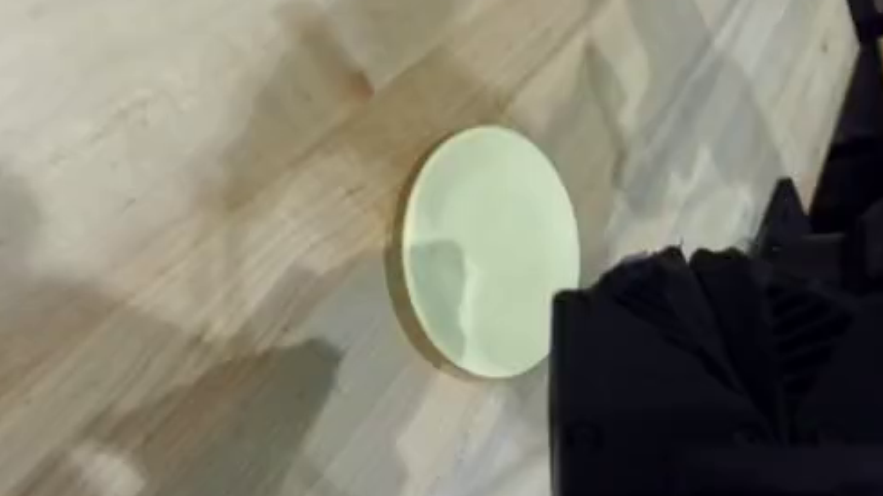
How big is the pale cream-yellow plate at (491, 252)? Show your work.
True size ≈ 11.6 cm
Opposite edges: (456, 368), (519, 133)
Apparent size = √((519 - 456)² + (368 - 133)²) = 243 px
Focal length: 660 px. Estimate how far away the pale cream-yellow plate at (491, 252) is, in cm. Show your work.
Depth = focal length · true size / apparent size = 660 · 11.6 / 243 = 31.5 cm
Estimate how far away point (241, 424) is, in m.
0.215
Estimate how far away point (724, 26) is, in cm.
54.8
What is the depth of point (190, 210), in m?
0.208
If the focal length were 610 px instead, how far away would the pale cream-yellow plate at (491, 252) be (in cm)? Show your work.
Depth = focal length · true size / apparent size = 610 · 11.6 / 243 = 29.1 cm
